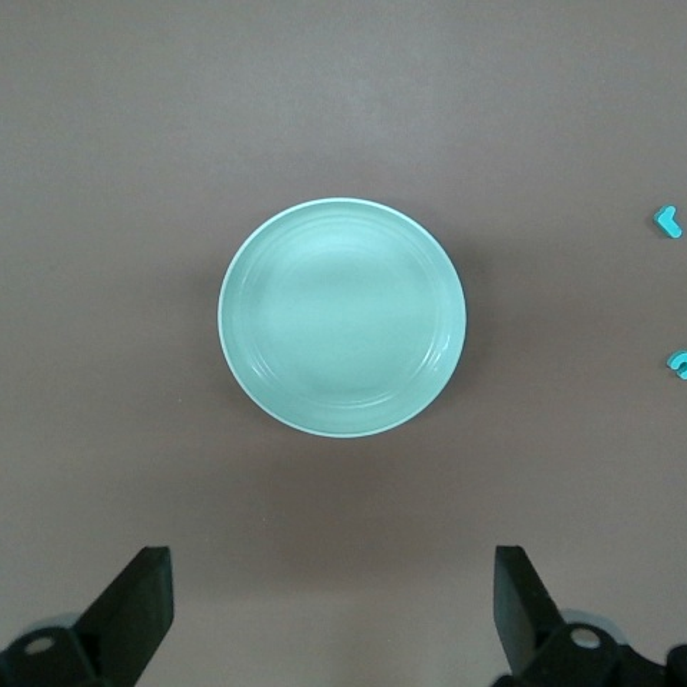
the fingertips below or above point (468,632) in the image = Above.
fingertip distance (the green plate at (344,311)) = 31 cm.
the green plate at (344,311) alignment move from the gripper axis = 1 cm to the left and 7 cm up.
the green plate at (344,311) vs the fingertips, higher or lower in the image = Higher.
